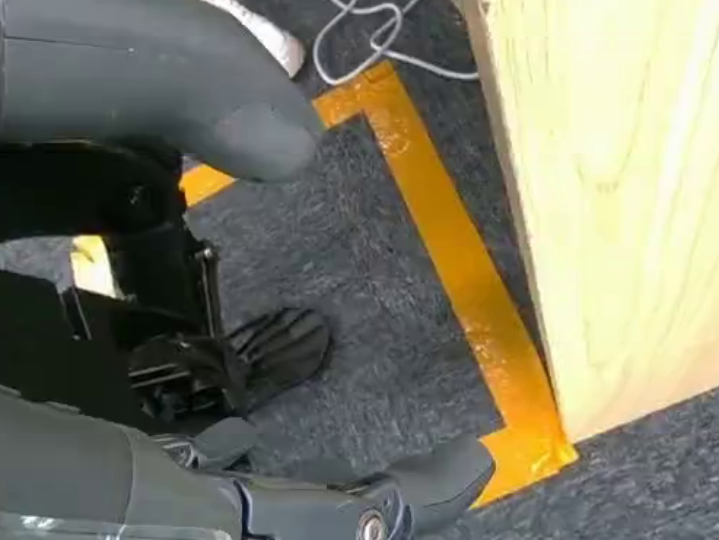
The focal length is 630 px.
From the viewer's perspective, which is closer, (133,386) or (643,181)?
(643,181)

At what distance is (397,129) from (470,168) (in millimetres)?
128

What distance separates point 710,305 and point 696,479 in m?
0.33

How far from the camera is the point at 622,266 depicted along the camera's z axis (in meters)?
0.28

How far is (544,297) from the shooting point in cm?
28.1

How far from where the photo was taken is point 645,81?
6.78 inches

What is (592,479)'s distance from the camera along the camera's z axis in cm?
65.2

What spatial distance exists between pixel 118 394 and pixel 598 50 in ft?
0.81

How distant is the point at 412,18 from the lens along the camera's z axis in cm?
100.1

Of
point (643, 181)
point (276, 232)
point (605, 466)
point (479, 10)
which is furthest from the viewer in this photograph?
point (276, 232)

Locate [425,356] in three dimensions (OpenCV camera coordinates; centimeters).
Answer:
(7.8, 10.5, 76.5)

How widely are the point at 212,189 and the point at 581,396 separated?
654 millimetres

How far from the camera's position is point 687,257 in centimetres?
29.7

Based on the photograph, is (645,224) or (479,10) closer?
(479,10)

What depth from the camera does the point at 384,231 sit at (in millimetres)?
853

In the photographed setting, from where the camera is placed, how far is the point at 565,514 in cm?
64.5

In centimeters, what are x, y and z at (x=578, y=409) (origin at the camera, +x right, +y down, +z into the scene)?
(18.1, 11.7, 53.1)

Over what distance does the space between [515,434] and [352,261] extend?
30.3 cm

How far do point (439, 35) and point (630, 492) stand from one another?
685 mm

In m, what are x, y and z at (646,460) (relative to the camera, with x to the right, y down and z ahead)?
(0.290, 0.193, 0.645)

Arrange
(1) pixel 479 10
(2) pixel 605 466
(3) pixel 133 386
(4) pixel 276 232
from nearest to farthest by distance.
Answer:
(1) pixel 479 10, (3) pixel 133 386, (2) pixel 605 466, (4) pixel 276 232

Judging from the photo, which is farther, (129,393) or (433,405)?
(433,405)

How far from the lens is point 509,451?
2.269ft
